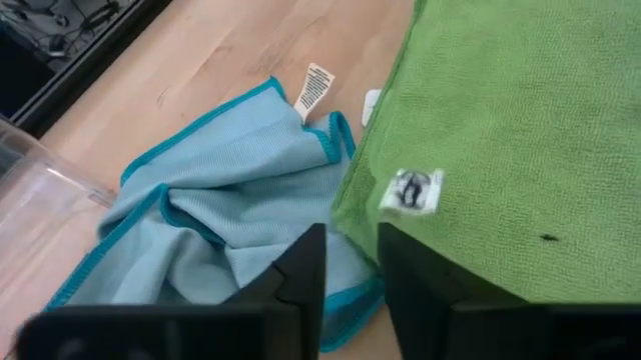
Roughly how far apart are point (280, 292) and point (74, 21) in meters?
2.900

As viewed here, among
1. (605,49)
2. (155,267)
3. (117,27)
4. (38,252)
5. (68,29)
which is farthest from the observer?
(68,29)

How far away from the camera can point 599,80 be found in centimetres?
17.5

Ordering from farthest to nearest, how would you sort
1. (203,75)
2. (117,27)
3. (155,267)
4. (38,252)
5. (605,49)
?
(117,27), (203,75), (38,252), (605,49), (155,267)

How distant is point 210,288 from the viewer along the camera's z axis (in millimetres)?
150

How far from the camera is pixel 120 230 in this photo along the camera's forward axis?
175 millimetres

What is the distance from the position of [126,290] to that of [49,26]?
280.6cm

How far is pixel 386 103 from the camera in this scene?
220 millimetres

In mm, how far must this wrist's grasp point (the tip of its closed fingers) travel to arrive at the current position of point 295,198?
91

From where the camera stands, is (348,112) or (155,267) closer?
(155,267)

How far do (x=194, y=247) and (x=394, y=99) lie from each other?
0.501 ft

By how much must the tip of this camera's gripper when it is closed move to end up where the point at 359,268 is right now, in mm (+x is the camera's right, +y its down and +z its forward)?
(6, 20, 37)

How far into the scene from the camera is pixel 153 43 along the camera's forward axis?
33.6cm

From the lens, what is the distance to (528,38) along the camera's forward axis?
0.642 ft

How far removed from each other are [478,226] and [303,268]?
0.456ft

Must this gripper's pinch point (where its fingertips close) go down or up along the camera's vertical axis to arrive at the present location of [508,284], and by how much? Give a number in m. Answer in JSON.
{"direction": "down", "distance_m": 0.032}

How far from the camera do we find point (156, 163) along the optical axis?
9.26 inches

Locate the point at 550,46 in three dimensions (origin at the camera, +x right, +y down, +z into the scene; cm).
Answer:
(13.4, -8.1, 18.9)

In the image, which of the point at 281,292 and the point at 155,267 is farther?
the point at 155,267

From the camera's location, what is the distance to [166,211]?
0.576 feet

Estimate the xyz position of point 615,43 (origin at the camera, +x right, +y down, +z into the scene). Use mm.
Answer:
(158, -76, 174)

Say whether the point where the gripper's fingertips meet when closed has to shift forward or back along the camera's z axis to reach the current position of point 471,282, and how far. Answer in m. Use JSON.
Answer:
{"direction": "back", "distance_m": 0.044}

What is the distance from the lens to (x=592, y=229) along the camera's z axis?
6.50 inches

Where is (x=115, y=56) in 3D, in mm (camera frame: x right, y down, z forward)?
(-218, -133, 337)

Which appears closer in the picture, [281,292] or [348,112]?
[281,292]

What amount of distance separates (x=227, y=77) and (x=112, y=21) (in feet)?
0.552

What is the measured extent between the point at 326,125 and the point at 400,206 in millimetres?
91
